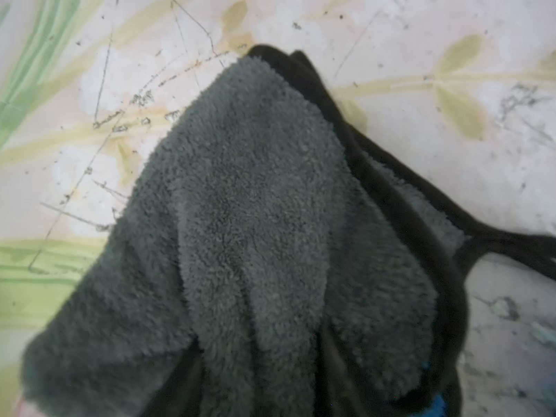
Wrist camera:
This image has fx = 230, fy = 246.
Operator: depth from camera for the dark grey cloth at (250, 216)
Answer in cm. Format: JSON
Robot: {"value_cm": 8.7}
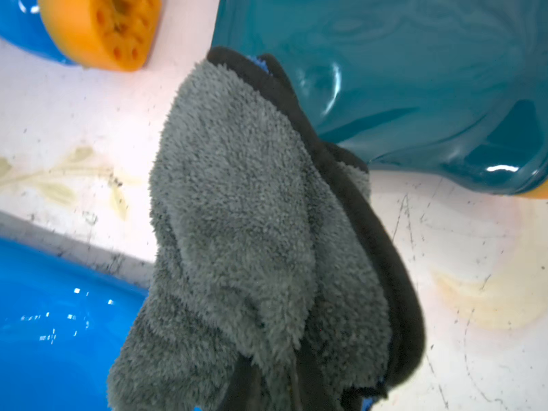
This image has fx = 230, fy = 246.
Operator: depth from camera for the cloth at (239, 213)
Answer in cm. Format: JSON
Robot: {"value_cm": 8.1}
